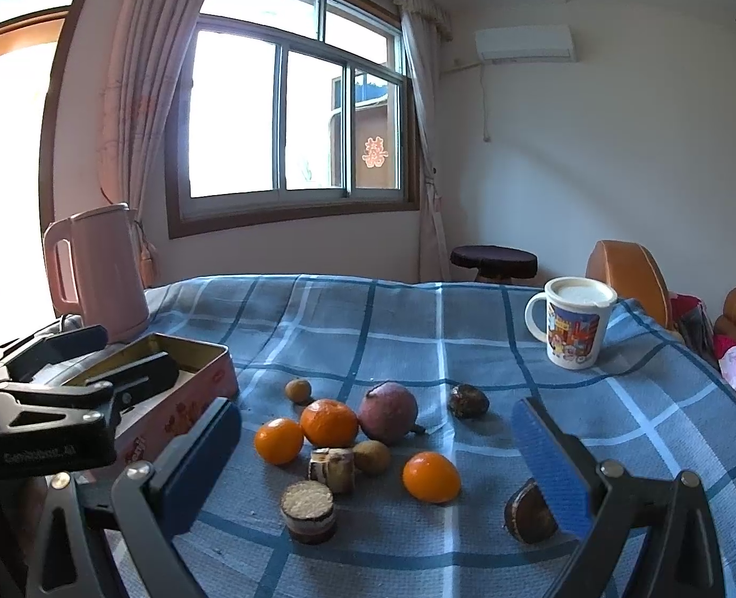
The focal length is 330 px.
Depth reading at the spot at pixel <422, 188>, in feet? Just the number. 8.1
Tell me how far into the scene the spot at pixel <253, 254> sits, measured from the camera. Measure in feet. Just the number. 4.8
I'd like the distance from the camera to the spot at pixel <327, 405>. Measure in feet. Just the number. 0.8
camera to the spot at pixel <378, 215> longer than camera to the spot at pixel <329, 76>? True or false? true
